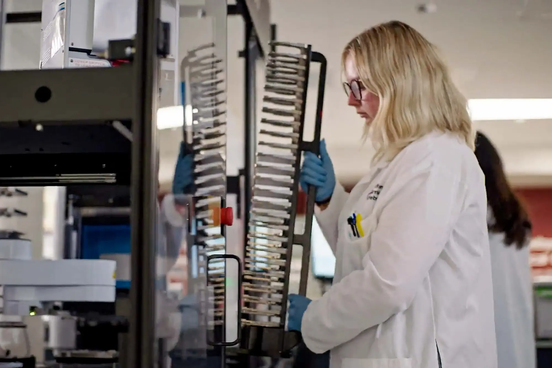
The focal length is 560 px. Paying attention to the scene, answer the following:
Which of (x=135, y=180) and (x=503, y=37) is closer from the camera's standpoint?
(x=135, y=180)

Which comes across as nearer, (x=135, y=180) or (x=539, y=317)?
(x=135, y=180)

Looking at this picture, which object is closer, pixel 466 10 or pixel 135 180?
pixel 135 180

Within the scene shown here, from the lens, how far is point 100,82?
728 mm

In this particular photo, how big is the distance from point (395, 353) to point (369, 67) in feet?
1.94

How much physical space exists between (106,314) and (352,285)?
0.46 m

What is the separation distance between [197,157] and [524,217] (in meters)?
0.98

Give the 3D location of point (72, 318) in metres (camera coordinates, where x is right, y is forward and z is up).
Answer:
(-0.34, 0.92, -0.22)

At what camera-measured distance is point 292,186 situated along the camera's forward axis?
1.37 m

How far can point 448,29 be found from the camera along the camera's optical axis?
2.97 m

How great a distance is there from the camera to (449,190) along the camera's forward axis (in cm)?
106

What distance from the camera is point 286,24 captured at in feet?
9.17

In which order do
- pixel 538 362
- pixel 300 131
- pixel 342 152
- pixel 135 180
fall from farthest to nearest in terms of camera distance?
pixel 342 152, pixel 538 362, pixel 300 131, pixel 135 180

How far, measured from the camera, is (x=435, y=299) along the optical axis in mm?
1091

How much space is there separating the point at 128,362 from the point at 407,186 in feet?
1.99

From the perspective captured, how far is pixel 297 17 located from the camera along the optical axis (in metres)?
2.75

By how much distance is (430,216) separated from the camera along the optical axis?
1031 millimetres

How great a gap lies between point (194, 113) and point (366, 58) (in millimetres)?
406

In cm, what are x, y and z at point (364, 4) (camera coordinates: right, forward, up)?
(42, 265, 85)

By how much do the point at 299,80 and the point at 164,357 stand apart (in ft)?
2.78

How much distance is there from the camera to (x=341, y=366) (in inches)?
45.4

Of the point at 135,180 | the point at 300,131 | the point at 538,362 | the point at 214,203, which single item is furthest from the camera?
the point at 538,362

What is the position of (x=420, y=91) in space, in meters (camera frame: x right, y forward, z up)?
(0.30, 1.16, 0.19)
